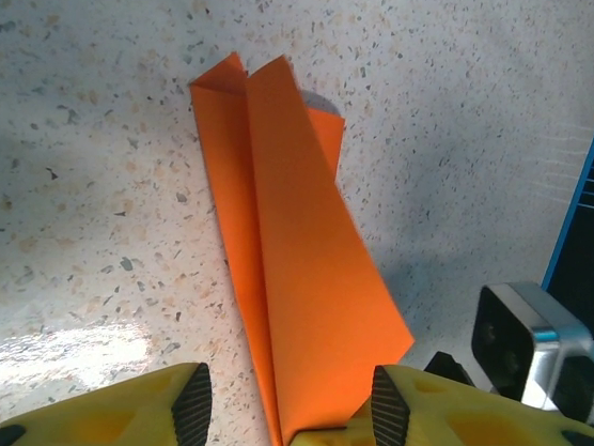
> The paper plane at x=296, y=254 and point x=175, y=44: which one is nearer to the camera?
point x=175, y=44
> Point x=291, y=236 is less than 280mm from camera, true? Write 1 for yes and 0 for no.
1
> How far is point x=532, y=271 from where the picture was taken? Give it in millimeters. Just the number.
502
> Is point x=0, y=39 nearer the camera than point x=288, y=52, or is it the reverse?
point x=0, y=39
